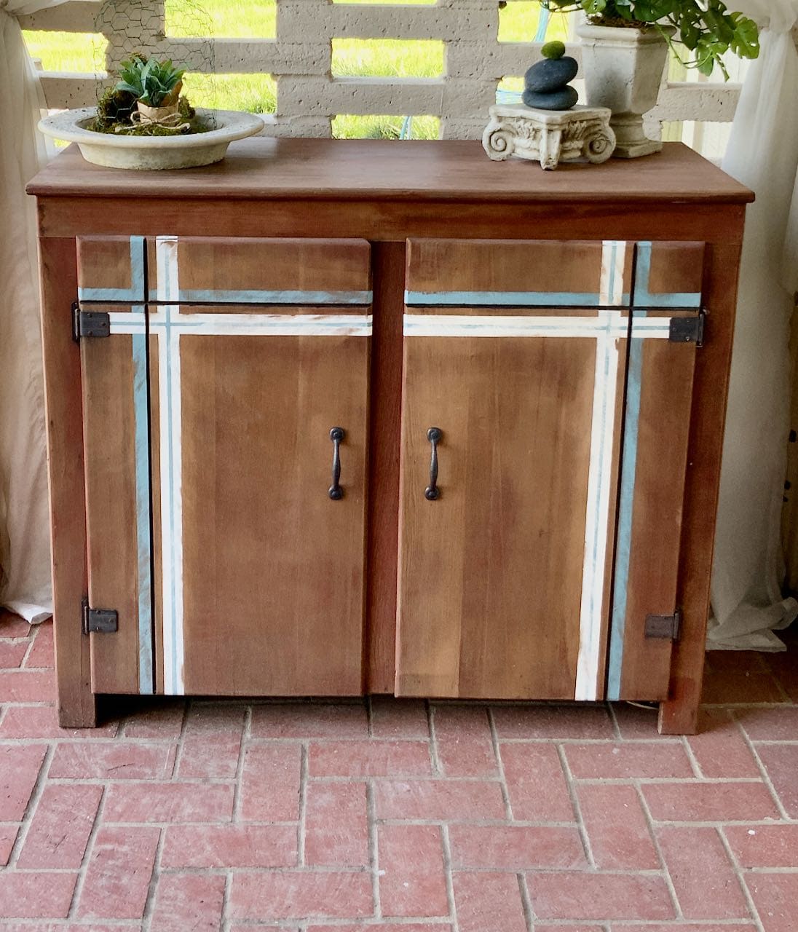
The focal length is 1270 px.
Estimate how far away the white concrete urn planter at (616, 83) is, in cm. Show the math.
Edge pixels: (622, 27), (622, 158)
Actual size ≈ 29.6 cm
Apparent size = 158 − 27 = 131 px
Distance = focal length × actual size / apparent size = 1270 × 29.6 / 131 = 287.0 cm
